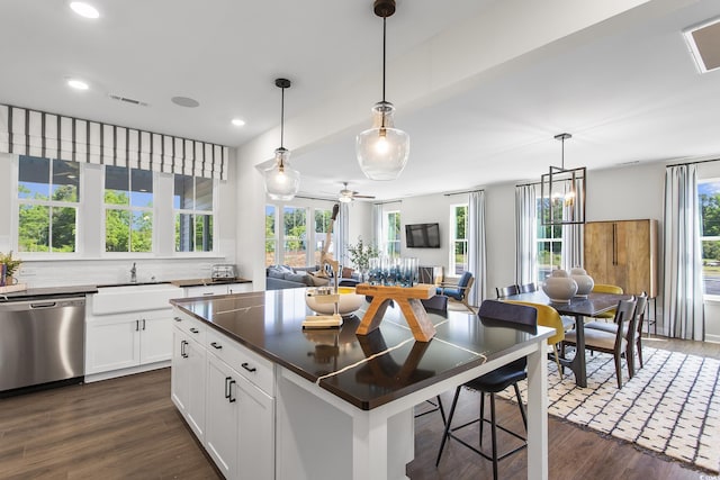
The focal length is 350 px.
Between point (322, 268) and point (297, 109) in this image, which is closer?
point (322, 268)

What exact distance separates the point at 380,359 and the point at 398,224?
8800 millimetres

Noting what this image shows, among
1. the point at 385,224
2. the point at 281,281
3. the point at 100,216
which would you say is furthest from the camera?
the point at 385,224

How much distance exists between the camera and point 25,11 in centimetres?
211

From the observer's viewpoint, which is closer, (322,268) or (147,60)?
(322,268)

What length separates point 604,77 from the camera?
8.91 ft

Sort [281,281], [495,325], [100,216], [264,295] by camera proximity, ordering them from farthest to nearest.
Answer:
[281,281], [100,216], [264,295], [495,325]

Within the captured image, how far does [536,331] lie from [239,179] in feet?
14.1

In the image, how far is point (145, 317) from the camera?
12.0ft

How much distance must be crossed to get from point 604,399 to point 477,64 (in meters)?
3.03

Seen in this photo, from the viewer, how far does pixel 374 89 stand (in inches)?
110

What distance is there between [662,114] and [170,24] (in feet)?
14.4

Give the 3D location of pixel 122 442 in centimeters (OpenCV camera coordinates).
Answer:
(-162, 138, 237)

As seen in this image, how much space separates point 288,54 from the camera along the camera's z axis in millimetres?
2592

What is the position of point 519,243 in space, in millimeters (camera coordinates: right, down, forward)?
(3276, 69, 7137)

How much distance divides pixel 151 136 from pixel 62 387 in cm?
285

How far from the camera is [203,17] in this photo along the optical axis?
7.14 feet

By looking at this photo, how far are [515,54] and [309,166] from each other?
4382 mm

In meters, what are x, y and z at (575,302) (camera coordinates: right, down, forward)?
(2.25, 0.66, 3.62)

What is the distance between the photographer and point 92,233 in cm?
404

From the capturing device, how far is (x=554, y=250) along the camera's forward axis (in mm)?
6770

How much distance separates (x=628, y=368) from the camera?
3.53m

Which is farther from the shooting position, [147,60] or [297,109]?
[297,109]
